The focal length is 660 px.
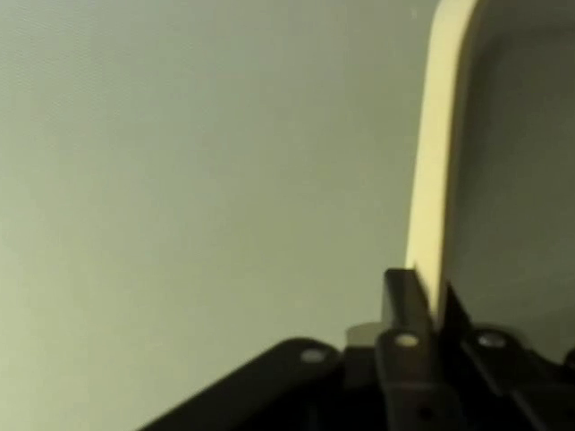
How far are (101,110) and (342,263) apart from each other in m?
0.30

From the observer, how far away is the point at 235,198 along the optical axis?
2.236ft

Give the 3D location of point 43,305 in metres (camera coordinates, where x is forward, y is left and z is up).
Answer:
(0.678, 0.253, -0.094)

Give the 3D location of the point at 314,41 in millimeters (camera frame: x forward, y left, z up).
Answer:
(691, -28, 180)

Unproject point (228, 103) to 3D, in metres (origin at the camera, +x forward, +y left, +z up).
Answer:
(0.691, 0.061, 0.117)

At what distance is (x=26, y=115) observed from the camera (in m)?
0.70

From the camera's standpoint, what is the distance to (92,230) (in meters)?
0.68

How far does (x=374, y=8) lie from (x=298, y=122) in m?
0.14

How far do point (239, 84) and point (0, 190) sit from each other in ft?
0.90

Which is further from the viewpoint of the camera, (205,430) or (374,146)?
(374,146)

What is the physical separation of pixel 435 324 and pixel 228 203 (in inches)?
21.72

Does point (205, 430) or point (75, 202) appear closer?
point (205, 430)

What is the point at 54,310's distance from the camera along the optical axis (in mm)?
677

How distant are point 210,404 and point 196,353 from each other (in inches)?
22.96

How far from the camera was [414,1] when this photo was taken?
26.88 inches

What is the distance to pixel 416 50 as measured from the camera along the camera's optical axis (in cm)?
68.2

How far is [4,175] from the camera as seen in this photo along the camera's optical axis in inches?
27.31

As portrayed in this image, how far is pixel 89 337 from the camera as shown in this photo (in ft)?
2.21

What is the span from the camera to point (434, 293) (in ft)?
0.48

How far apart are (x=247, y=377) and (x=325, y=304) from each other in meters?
0.56
